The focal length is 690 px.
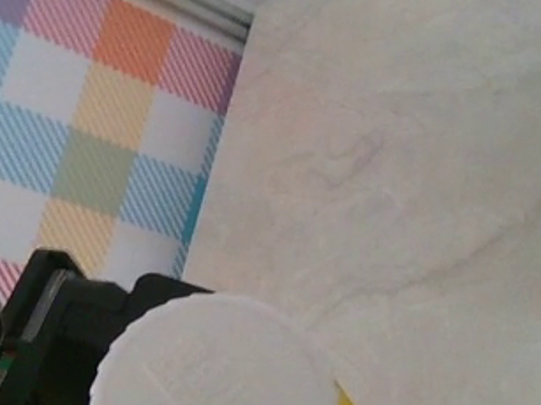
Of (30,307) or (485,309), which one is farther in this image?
(485,309)

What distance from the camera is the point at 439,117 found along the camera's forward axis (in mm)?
489

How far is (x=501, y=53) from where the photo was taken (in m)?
0.461

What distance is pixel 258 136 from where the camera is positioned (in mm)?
739

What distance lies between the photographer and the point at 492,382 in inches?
14.61

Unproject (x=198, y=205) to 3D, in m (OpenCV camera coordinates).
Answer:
(-0.094, 0.004, 0.888)

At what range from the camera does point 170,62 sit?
886mm

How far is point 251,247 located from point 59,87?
0.328 meters

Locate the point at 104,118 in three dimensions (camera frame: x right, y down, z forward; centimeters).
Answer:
(-20.2, -10.1, 83.7)

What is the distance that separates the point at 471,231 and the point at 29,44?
584 millimetres

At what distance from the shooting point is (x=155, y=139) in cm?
86.8

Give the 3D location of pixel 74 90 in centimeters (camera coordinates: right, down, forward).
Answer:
(-23.4, -13.3, 82.1)

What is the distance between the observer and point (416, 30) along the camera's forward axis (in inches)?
21.70

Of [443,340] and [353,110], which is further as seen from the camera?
[353,110]

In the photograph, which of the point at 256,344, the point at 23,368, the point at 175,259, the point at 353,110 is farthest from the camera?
the point at 175,259

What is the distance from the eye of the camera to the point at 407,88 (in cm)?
53.5

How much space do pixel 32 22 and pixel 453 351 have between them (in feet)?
2.066

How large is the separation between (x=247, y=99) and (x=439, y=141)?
13.99 inches

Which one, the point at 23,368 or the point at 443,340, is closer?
the point at 23,368

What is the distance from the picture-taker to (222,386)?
111mm

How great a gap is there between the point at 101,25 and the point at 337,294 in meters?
0.504

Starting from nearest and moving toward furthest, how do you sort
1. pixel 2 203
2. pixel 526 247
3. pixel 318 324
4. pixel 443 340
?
pixel 526 247 < pixel 443 340 < pixel 318 324 < pixel 2 203

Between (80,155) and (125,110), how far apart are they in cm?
8.3
